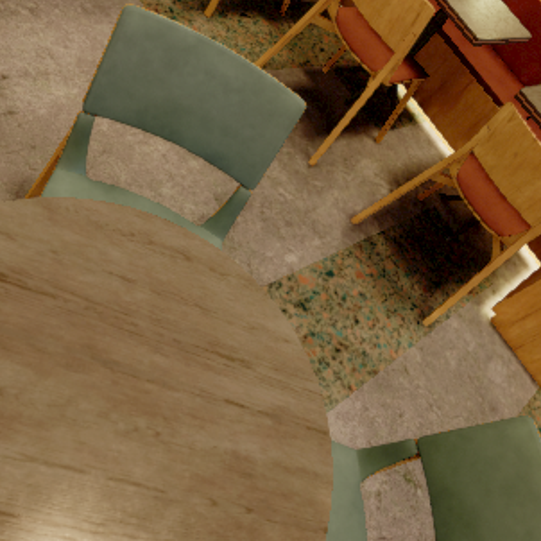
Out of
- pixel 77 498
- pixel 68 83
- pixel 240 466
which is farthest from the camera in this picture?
pixel 68 83

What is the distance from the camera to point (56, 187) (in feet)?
4.37

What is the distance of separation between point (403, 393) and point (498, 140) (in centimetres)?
102

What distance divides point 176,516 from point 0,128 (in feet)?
5.09

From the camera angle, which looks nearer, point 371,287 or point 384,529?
point 384,529

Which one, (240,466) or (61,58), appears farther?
(61,58)

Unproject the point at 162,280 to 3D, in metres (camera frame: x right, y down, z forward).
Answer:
(-0.18, 0.01, 0.98)

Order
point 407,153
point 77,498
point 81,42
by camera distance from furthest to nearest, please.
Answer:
point 407,153 → point 81,42 → point 77,498

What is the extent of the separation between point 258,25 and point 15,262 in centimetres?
254

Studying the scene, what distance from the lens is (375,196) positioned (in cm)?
278

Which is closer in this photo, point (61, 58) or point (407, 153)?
point (61, 58)

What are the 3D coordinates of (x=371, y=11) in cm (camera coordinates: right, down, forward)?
(42, -106, 228)

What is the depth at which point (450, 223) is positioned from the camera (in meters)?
3.01

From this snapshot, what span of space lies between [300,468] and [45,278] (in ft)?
1.63

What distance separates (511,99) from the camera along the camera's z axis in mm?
3146

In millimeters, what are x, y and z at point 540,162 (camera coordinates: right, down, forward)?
(946, -384, 1966)

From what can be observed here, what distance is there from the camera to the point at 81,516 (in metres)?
0.75

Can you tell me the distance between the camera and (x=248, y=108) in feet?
4.38

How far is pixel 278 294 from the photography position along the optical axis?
215 cm

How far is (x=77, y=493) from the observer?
0.76 meters

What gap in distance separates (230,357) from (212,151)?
2.02ft

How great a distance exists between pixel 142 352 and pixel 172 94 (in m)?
0.67

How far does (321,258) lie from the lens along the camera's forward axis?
236 cm
